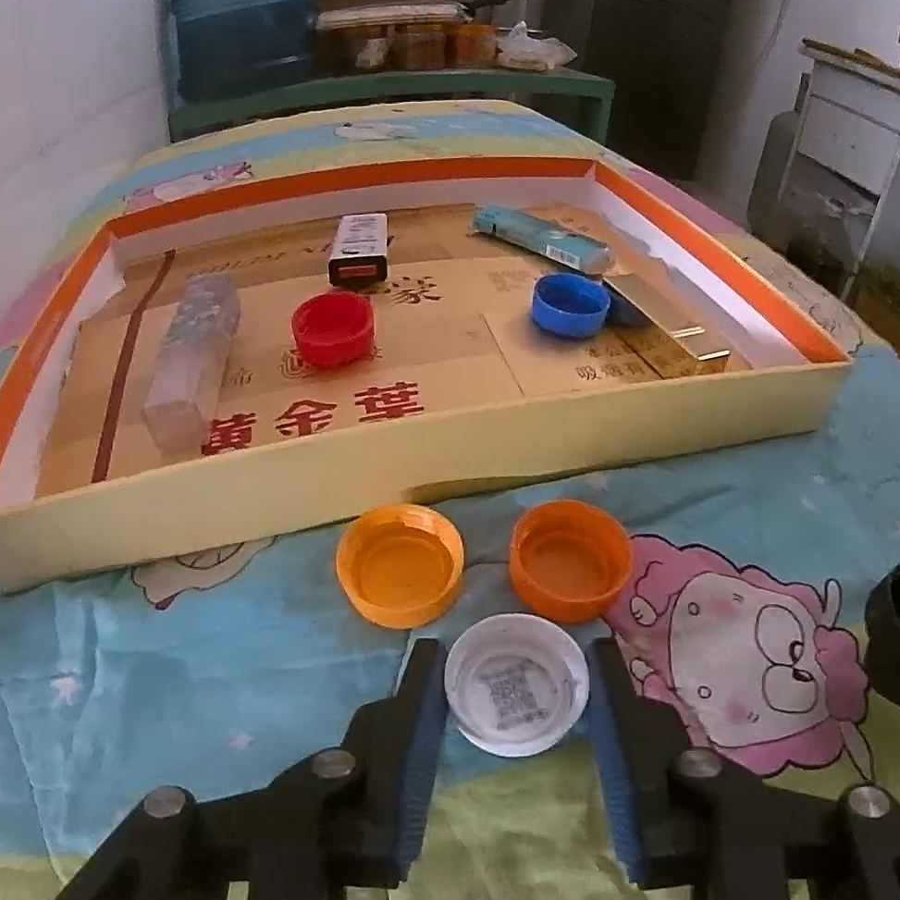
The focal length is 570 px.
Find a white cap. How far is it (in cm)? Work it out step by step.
Pixel: (515, 696)
Edges: (516, 612), (516, 758)
Size in pixels = 758 - 612 = 146 px
Real size ≈ 3.2 cm
Distance from the camera = focal length · real size / size in pixels = 570 · 3.2 / 146 = 12.5 cm
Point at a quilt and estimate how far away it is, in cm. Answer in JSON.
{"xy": [851, 489], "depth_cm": 18.0}
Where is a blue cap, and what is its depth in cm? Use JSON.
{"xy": [570, 302], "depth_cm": 22.2}
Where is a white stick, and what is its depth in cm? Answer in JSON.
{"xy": [362, 248], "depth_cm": 22.0}
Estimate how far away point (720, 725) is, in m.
0.122
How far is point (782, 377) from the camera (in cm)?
16.6
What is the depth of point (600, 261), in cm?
24.4
